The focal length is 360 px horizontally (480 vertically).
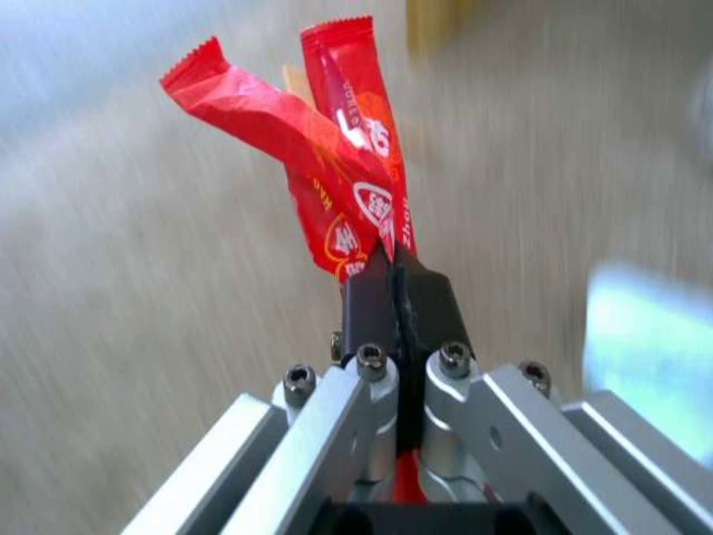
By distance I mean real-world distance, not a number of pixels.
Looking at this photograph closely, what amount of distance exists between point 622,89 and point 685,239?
7.80 inches

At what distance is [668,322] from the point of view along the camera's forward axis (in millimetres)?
230

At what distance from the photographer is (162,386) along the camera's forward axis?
0.315 m

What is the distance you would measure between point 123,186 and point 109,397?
27.8cm

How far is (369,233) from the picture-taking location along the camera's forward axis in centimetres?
13.8

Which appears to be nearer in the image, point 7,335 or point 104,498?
point 104,498

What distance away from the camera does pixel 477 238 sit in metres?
0.344

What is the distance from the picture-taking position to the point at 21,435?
31.4 cm

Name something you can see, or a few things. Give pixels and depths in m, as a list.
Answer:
- red wrapper (334, 179): 0.135 m

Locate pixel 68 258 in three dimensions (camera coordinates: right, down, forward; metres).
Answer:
(-0.359, -0.008, 0.440)

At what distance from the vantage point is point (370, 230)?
0.137 m

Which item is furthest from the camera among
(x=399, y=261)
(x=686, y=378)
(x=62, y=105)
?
(x=62, y=105)

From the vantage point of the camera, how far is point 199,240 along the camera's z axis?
413 mm

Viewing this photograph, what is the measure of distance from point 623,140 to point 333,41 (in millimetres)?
385

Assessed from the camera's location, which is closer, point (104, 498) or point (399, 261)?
point (399, 261)

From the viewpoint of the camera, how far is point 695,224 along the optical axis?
0.311 metres

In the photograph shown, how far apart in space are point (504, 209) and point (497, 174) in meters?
0.044

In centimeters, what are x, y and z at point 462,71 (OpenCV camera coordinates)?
(15.6, -21.4, 51.7)
